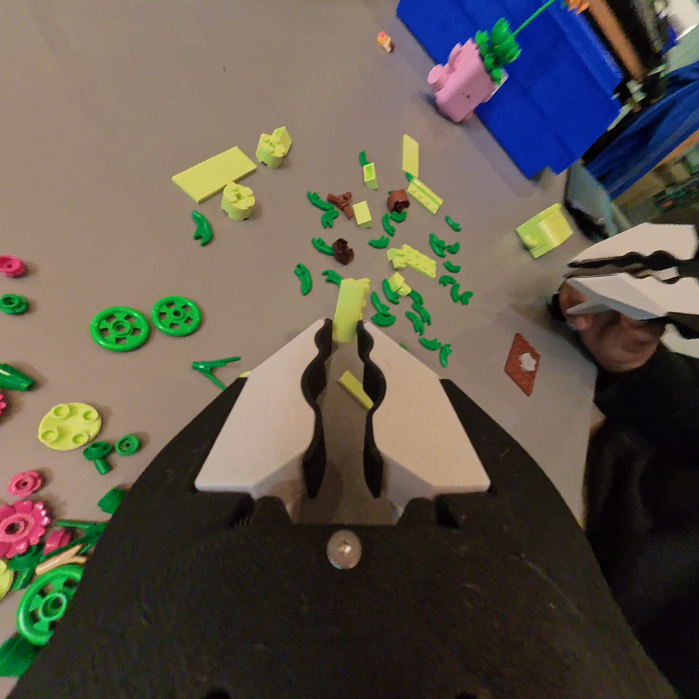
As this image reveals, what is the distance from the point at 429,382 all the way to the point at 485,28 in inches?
17.77

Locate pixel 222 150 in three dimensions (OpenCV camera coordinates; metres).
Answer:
(-0.075, -0.117, 0.173)

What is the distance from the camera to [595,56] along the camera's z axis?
422 millimetres

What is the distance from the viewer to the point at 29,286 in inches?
4.35

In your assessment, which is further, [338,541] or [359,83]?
[359,83]

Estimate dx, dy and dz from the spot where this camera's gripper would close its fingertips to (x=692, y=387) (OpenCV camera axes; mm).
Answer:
(350, 54, 146)

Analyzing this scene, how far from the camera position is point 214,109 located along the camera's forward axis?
0.589 feet

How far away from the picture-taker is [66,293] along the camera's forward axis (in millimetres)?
116

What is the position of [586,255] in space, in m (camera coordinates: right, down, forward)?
(0.147, -0.059, 0.182)

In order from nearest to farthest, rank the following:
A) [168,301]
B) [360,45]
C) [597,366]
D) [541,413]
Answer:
[168,301] → [541,413] → [360,45] → [597,366]

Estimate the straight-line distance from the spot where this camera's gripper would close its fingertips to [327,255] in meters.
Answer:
0.059

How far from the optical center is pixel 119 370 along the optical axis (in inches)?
4.58

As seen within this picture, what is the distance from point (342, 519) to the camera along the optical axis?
0.140 metres

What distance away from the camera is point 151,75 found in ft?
0.541

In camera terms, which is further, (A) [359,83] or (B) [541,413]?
(A) [359,83]

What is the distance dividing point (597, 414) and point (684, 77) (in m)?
2.124

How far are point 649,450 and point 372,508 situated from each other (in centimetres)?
35.0

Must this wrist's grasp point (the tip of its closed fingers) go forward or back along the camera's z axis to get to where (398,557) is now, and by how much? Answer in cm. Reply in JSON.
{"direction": "back", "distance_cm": 10.3}

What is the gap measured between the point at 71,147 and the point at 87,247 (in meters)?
0.051

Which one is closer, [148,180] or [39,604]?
[39,604]

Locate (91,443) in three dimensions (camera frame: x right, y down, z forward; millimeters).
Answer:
(-92, 34, 105)

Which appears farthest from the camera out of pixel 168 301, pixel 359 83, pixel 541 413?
pixel 359 83

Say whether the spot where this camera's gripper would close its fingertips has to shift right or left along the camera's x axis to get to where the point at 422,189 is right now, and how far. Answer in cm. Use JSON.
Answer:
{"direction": "right", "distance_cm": 6.3}

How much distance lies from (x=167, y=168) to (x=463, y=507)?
19.6 cm

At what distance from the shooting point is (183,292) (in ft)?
0.450

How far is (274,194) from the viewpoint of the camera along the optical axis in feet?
0.597

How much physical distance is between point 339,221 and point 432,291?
8.7 cm
